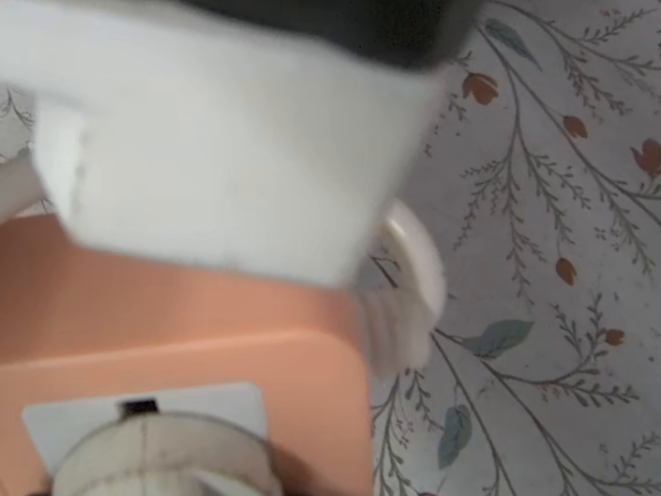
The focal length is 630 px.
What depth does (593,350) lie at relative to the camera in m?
0.282

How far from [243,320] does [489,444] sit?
20.6 cm

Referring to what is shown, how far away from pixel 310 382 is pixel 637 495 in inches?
8.92

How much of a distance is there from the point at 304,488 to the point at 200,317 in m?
0.033

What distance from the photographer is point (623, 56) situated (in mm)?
322

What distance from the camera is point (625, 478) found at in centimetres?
27.2

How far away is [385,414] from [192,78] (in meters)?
0.230

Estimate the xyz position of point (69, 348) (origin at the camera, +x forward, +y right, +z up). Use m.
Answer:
(0.076, -0.033, -0.012)

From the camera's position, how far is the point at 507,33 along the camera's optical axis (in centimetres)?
31.4

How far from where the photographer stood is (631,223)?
300mm

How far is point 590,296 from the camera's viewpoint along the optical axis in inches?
11.33

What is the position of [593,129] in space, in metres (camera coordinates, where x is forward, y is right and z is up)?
(0.309, 0.110, 0.050)

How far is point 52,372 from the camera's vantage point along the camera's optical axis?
0.076 m

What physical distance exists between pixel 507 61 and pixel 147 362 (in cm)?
27.1

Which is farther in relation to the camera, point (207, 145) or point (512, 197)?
point (512, 197)

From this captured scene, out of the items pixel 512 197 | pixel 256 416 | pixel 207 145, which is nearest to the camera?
pixel 207 145

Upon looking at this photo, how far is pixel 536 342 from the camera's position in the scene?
0.278m

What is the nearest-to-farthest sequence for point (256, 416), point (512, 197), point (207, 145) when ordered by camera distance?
point (207, 145), point (256, 416), point (512, 197)

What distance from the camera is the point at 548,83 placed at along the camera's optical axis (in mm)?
311

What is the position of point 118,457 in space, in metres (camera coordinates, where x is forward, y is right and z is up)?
(0.079, -0.027, -0.025)
